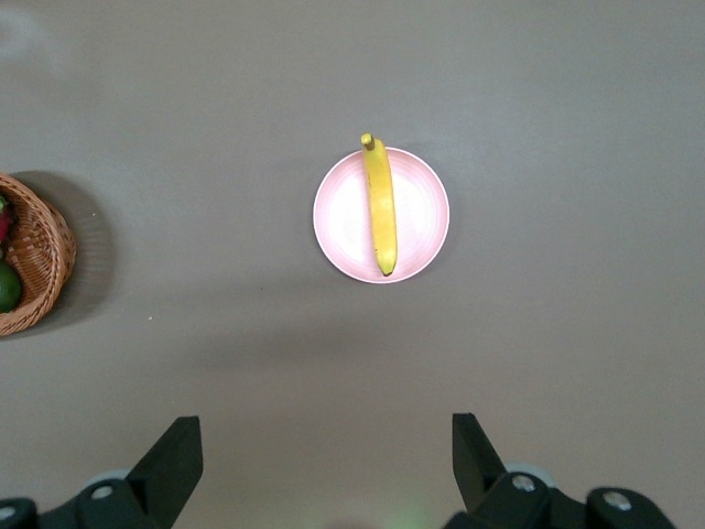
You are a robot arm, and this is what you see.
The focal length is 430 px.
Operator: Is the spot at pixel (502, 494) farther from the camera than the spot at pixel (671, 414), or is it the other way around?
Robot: spot at pixel (671, 414)
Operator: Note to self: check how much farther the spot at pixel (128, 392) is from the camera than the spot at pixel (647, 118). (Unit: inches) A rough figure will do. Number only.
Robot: 4
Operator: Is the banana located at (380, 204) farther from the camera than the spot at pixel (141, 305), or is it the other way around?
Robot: spot at pixel (141, 305)
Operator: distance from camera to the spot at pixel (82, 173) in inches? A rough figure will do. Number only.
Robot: 26
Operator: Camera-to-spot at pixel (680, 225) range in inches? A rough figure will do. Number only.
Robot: 24
